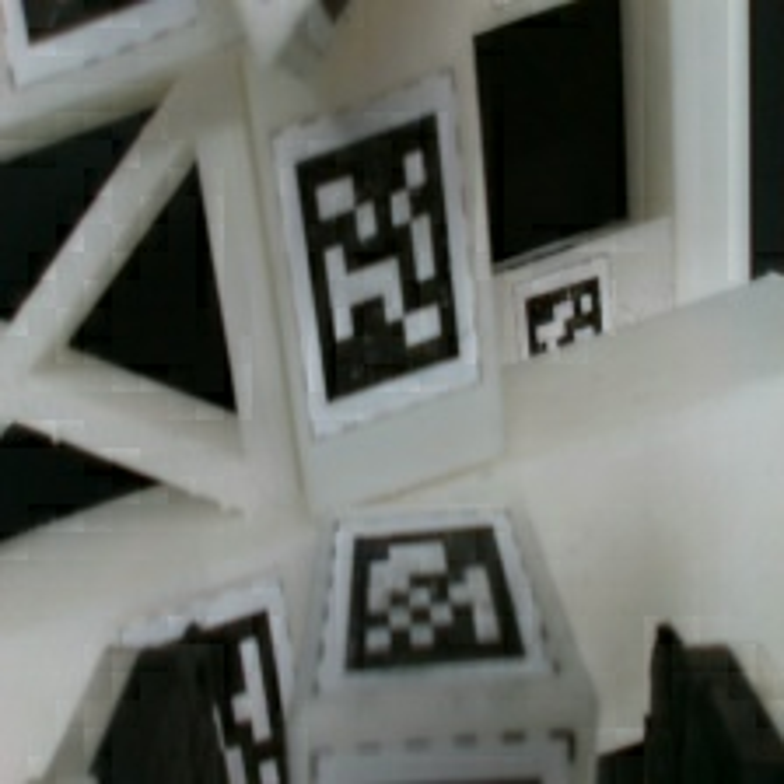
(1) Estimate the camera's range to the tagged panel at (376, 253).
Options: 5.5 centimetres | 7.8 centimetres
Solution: 7.8 centimetres
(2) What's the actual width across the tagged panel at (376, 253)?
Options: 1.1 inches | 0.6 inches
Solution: 1.1 inches
